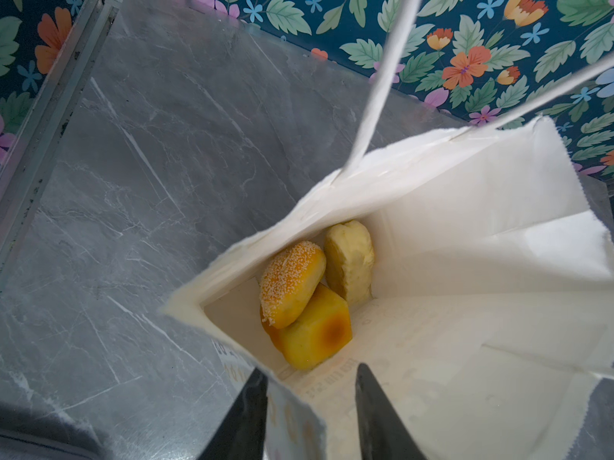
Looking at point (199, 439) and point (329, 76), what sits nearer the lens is point (199, 439).
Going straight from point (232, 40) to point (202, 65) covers 6.8 centimetres.
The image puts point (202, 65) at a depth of 38.6 centimetres.
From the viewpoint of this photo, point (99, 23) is 37.4 centimetres away.
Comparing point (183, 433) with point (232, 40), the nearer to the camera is point (183, 433).
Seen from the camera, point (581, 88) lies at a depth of 46.4 centimetres.
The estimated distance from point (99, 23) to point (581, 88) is 80.7 centimetres.
